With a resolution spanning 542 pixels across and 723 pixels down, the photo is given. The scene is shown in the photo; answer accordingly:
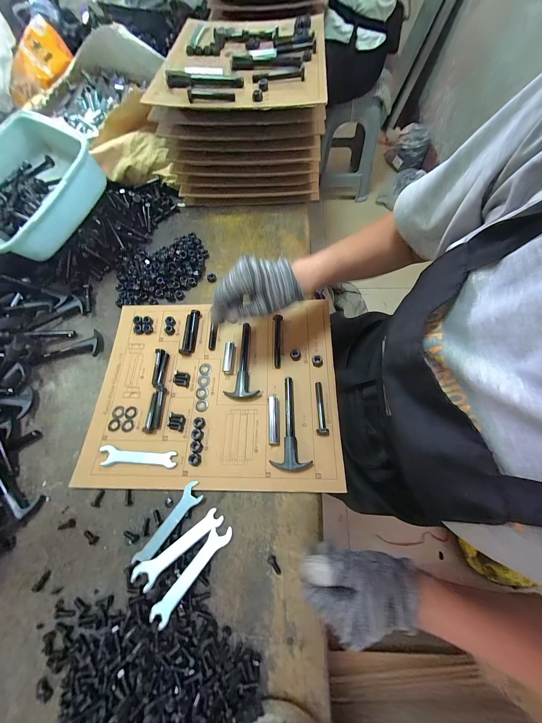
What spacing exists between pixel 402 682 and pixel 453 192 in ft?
2.72

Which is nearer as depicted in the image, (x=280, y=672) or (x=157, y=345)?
(x=280, y=672)

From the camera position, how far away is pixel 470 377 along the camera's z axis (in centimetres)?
18.1

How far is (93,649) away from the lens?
0.27 metres

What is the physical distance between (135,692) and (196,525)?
0.15 metres

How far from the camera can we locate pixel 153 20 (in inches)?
28.89

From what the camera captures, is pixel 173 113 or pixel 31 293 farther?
pixel 31 293

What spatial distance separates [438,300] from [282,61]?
0.56m

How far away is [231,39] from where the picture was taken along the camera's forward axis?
0.49 meters

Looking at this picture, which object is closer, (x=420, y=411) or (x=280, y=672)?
(x=420, y=411)

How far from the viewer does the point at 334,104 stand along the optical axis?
1.22 m

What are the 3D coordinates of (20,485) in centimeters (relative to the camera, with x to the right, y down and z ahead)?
(-36.4, 18.0, 34.3)

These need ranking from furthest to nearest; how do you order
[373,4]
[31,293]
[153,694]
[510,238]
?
[373,4], [31,293], [153,694], [510,238]

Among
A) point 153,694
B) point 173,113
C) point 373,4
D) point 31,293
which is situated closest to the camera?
point 153,694

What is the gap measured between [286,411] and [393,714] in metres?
0.57

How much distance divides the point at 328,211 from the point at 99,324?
6.023 feet

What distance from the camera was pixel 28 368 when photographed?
1.337ft

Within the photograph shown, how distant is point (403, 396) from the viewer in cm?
22.5

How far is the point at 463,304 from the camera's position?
0.20 metres

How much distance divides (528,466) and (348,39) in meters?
1.80

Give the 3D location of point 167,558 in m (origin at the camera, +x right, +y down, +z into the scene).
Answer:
(-0.125, 0.239, 0.285)

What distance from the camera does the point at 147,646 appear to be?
10.44 inches

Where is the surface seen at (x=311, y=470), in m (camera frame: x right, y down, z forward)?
(0.055, 0.147, 0.317)
